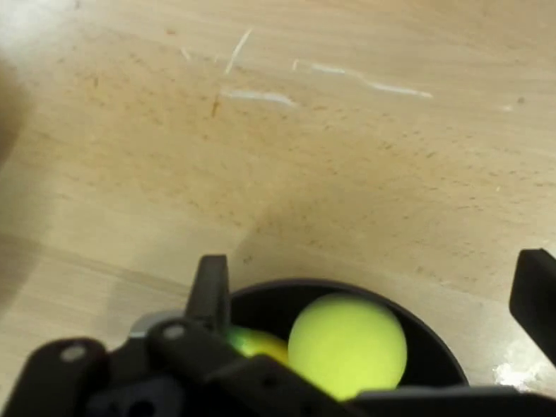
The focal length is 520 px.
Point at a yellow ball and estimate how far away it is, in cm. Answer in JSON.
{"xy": [349, 346], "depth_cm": 25.4}
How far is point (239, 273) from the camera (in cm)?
30.5
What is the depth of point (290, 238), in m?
0.30
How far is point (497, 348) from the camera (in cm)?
29.9
